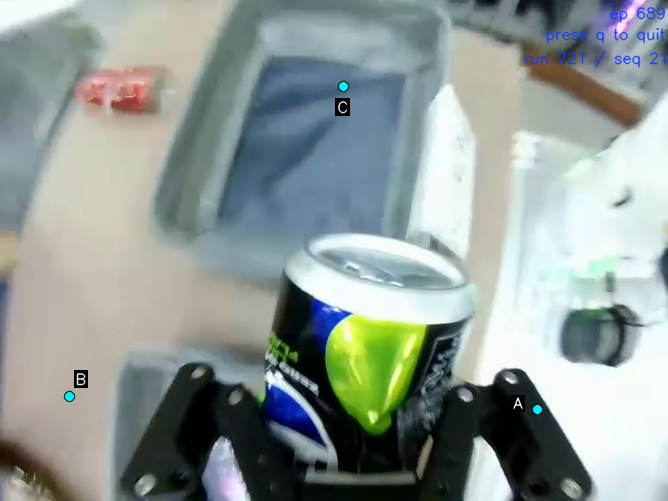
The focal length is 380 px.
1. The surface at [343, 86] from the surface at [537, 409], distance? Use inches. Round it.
15 in
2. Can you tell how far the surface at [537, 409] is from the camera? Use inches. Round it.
4 in
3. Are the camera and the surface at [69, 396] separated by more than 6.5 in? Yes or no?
yes
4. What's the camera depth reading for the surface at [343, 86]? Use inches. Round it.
16 in
